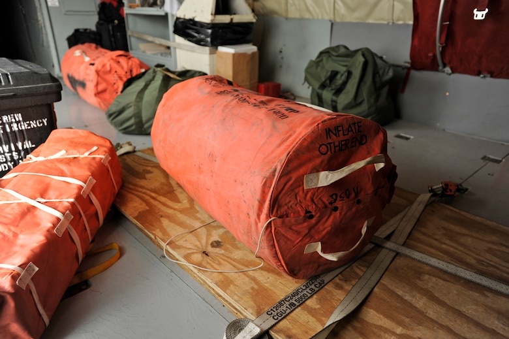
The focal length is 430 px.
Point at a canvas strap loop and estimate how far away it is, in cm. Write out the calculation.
Pixel: (341, 172)
Edge pixels: (304, 184), (384, 158)
Size in pixels = sqrt((384 - 304)**2 + (184 - 158)**2) = 84 px
True size ~ 23.8 cm
Depth = focal length * true size / size in pixels = 430 * 23.8 / 84 = 121.8 cm
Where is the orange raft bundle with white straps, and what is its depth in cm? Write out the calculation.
Pixel: (277, 172)
Edge pixels: (157, 111), (380, 225)
Size in pixels = sqrt((380 - 157)**2 + (225 - 111)**2) = 250 px
True size ~ 75.5 cm
Depth = focal length * true size / size in pixels = 430 * 75.5 / 250 = 129.9 cm
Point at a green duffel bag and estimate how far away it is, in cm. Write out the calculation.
Pixel: (143, 98)
Edge pixels: (113, 125), (198, 70)
Size in pixels = sqrt((198 - 113)**2 + (125 - 70)**2) = 101 px
True size ~ 58.2 cm
Depth = focal length * true size / size in pixels = 430 * 58.2 / 101 = 247.8 cm
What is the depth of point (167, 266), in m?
1.493
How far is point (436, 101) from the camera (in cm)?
275.7
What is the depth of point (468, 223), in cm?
163.3
